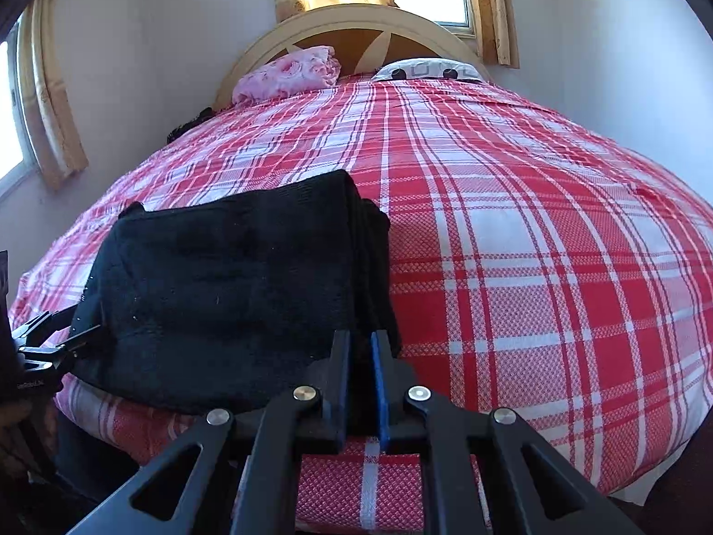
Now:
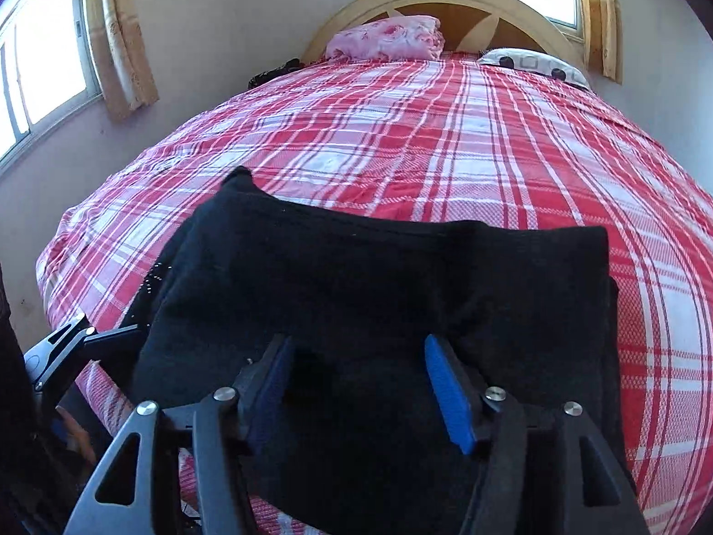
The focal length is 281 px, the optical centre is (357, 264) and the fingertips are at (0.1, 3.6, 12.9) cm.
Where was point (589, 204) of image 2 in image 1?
[406, 170]
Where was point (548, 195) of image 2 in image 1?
[366, 174]
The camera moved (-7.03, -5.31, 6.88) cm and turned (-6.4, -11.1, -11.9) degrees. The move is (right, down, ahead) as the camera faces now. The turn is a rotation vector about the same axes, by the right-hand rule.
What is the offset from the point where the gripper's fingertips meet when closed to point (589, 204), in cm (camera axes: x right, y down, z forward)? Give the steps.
In image 1: (406, 170)
Lens distortion: too large to triangulate
Estimated depth ≈ 16.2 cm
Right of the camera ≈ 18.4 cm
Down from the camera ≈ -4.8 cm
From the fingertips = (right, down, depth) − fingertips = (18.4, -4.8, 16.2) − (0.1, 3.6, 12.9) = (18.3, -8.4, 3.3) cm
Would closing now pinch that exact spot? no
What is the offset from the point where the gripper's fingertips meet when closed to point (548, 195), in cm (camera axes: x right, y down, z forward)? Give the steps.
In image 1: (366, 174)
Lens distortion: too large to triangulate
Estimated depth ≈ 17.6 cm
Right of the camera ≈ 14.8 cm
Down from the camera ≈ -5.3 cm
From the fingertips = (right, down, depth) − fingertips = (14.8, -5.3, 17.6) − (0.1, 3.6, 12.9) = (14.7, -8.9, 4.7) cm
Would closing now pinch that exact spot? no
